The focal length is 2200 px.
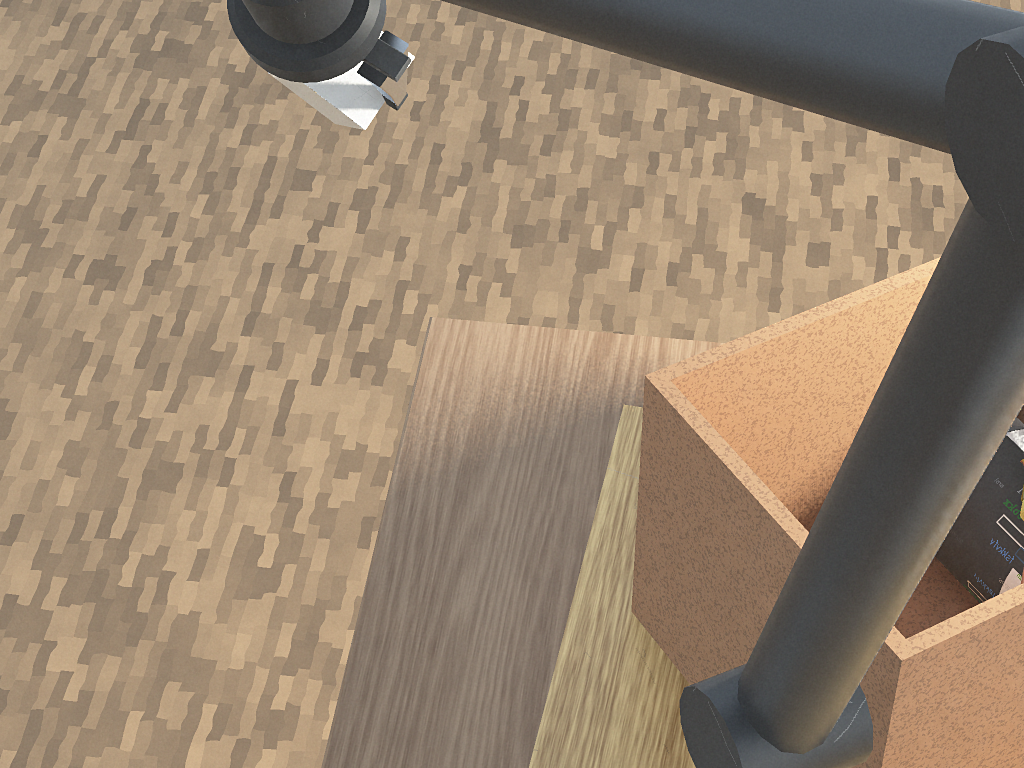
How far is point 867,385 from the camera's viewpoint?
1127 millimetres

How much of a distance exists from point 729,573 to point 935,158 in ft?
5.191

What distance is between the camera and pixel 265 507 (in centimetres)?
212.9

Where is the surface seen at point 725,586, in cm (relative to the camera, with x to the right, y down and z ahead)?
(10.1, 9.6, 104.5)

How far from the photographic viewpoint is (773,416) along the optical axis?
1101 mm

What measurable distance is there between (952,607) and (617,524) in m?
0.185

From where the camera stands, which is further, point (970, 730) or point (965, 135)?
point (970, 730)

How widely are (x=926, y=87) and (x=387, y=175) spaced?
1.949 meters

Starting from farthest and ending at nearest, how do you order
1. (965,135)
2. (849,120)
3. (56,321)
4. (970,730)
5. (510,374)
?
(56,321) → (510,374) → (970,730) → (849,120) → (965,135)

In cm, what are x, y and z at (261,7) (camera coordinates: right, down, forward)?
(-11.3, -16.9, 99.0)

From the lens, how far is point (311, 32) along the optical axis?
40.32 inches

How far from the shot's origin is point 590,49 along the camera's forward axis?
268.8 cm

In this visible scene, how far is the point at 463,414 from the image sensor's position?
1.268 meters

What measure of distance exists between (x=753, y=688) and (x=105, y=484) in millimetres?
1404

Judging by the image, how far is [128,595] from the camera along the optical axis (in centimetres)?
204.7

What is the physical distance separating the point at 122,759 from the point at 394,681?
850mm

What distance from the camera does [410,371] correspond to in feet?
7.444

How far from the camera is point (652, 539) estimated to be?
43.38 inches

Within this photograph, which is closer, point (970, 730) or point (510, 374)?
point (970, 730)

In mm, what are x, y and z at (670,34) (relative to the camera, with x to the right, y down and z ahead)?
(48, -106, 667)

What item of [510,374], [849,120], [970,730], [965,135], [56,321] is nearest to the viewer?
[965,135]

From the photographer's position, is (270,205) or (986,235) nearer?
(986,235)

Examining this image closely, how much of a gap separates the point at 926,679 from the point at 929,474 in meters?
0.286
